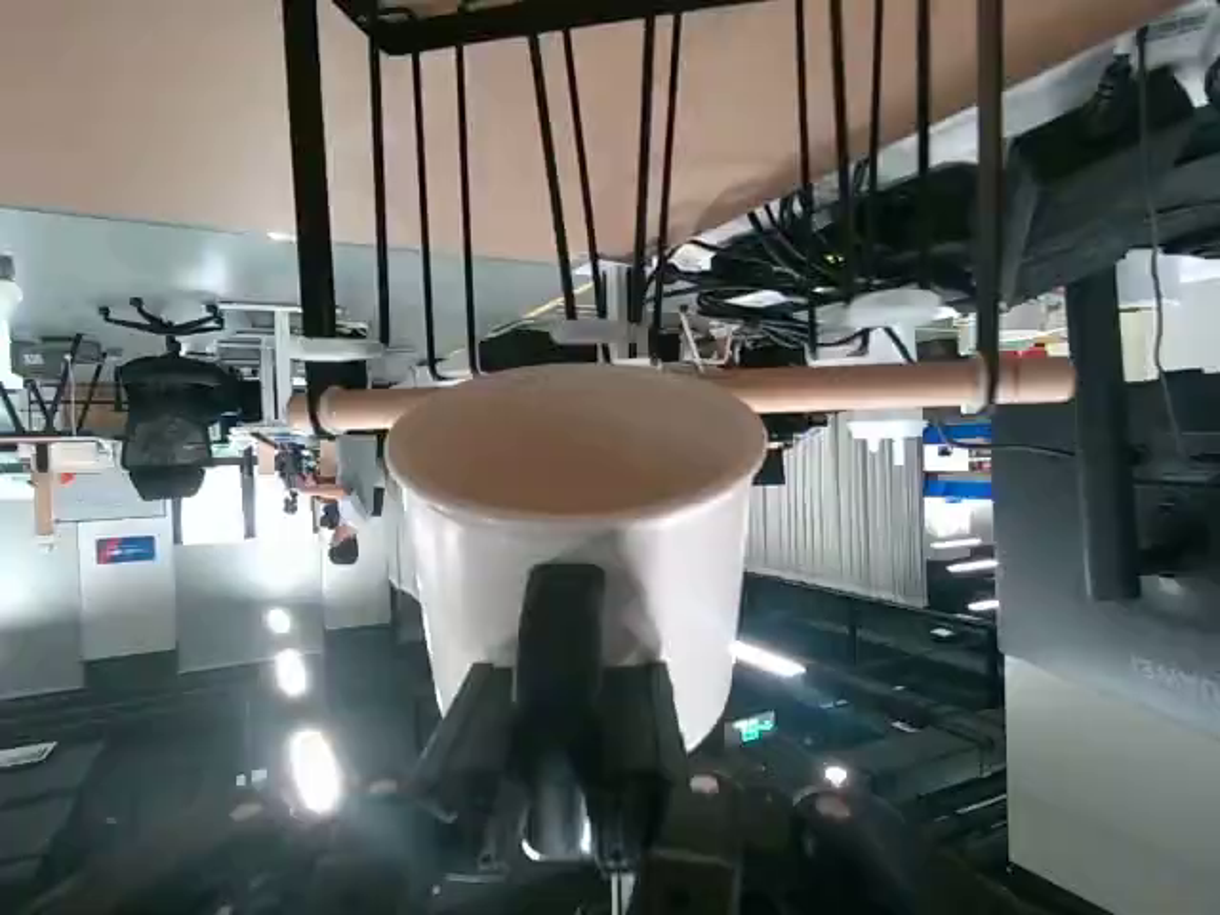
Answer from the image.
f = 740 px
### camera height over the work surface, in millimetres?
199 mm

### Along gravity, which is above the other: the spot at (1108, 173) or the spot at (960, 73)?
The spot at (1108, 173)

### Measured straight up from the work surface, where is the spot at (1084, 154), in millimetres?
32 mm

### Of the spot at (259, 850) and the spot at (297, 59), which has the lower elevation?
The spot at (297, 59)

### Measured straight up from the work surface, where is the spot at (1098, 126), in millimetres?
20 mm

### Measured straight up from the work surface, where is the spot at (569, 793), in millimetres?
250 mm

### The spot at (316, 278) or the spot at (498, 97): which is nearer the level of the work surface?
The spot at (498, 97)

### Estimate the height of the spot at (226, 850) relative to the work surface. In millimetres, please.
245 mm

